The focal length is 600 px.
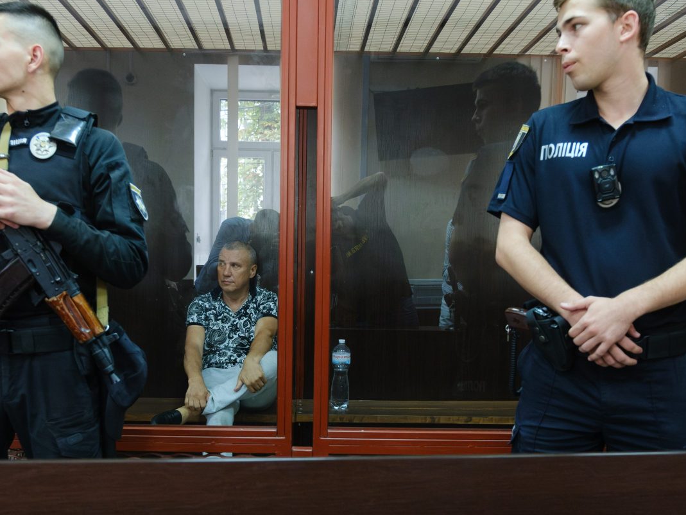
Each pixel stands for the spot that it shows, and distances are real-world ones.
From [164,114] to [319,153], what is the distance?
0.66 meters

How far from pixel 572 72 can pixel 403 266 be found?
117 centimetres

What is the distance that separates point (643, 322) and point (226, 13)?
182 cm

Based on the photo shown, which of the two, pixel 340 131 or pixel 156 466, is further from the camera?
pixel 340 131

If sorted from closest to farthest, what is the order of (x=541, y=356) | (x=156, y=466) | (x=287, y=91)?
(x=156, y=466)
(x=541, y=356)
(x=287, y=91)

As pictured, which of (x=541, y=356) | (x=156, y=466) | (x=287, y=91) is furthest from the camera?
(x=287, y=91)

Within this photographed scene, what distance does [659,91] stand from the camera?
1467 millimetres

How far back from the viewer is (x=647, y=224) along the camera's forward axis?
1.37 m

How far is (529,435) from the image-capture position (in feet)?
4.56

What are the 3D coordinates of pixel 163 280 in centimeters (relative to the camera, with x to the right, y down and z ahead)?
(-73, 9, 241)

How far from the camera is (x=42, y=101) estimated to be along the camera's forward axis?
162 cm

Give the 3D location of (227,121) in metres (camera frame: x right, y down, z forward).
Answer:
(-0.46, -0.54, 2.34)

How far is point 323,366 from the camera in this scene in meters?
2.27

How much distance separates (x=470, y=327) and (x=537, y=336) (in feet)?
3.72

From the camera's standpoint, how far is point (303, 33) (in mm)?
2202

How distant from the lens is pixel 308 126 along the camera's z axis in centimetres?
226

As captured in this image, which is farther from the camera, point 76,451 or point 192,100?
point 192,100

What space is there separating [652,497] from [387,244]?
6.11 ft

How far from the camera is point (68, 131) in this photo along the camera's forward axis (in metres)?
1.52

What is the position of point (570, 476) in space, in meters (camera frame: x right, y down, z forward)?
(0.23, 0.23, 0.63)

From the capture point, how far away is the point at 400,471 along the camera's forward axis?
623 millimetres

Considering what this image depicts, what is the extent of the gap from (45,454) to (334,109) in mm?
1539

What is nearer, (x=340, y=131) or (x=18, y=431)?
(x=18, y=431)
